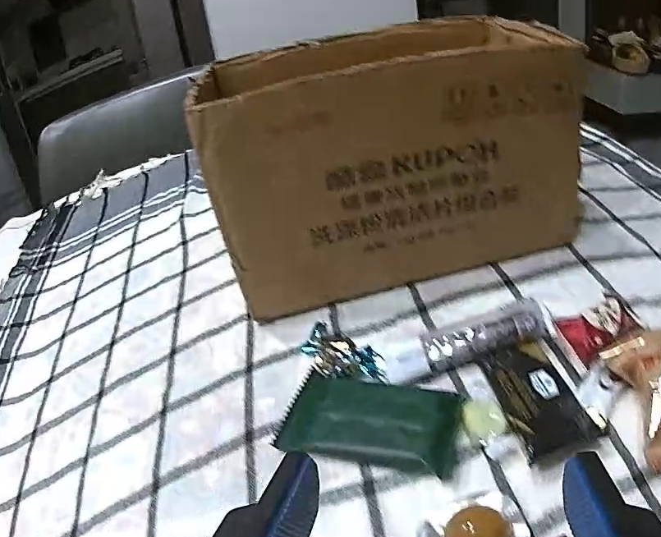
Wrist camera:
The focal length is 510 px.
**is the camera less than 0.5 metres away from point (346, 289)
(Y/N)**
Y

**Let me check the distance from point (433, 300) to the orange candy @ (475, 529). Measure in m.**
0.168 metres

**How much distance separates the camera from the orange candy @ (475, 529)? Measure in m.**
0.180 metres

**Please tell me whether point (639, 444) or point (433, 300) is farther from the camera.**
Point (433, 300)

